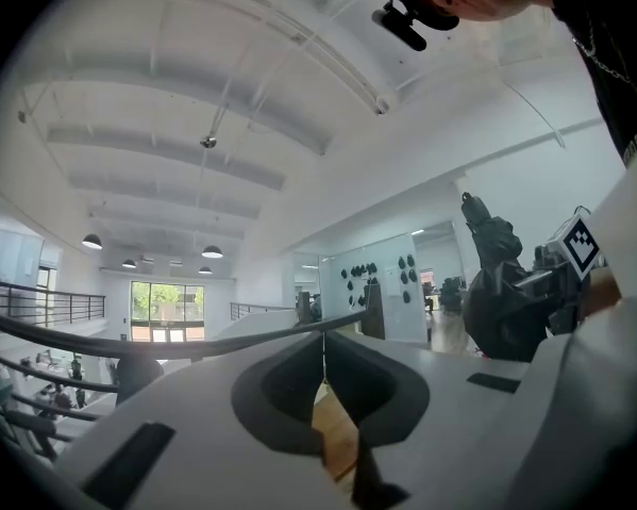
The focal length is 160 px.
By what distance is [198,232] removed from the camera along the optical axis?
4.217m

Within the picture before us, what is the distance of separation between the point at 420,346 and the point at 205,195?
5580 millimetres

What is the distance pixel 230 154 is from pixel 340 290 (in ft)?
12.721

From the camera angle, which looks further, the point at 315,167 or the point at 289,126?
the point at 315,167

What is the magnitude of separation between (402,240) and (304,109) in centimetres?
287.5

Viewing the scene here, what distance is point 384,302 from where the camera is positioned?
3243 millimetres

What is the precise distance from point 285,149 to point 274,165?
0.477m

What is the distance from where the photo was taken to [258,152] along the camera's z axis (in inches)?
94.23

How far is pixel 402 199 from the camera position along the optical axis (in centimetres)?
152.0

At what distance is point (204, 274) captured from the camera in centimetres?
540.4

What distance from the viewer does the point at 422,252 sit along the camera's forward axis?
5.135 meters

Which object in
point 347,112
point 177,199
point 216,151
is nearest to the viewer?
point 347,112

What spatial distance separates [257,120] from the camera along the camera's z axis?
163.0cm

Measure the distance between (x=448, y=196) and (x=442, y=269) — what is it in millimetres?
3337

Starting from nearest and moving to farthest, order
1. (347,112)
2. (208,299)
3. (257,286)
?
(347,112) → (257,286) → (208,299)

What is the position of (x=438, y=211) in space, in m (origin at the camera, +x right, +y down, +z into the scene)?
(2.232, -0.811, 2.508)

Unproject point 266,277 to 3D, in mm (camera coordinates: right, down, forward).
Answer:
(-1306, 562, 3893)

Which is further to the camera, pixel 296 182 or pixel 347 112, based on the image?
pixel 296 182

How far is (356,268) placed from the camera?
12.585ft

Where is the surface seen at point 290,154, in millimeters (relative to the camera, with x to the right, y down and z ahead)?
(-487, -1752, 2514)

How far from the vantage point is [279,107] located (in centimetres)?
159.8

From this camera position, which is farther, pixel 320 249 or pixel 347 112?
pixel 320 249

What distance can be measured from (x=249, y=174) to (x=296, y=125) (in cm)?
142.9
